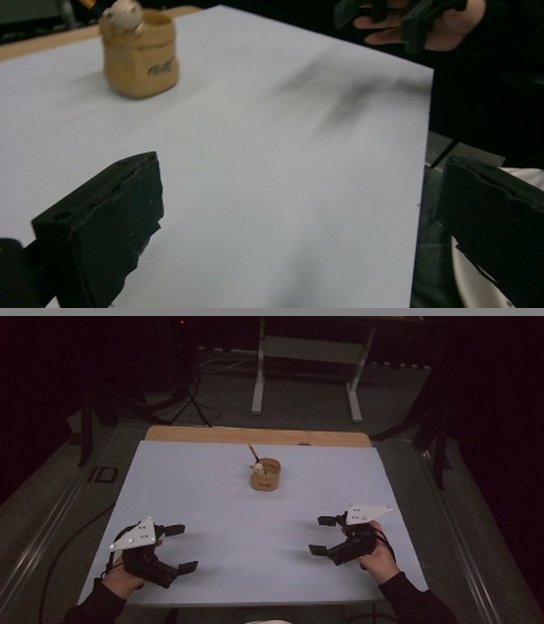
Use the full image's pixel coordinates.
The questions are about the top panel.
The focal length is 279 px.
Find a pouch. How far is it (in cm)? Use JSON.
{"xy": [140, 54], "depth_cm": 28.8}
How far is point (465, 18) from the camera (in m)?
0.328
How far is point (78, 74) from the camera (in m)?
0.339
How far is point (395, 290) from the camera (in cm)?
18.6
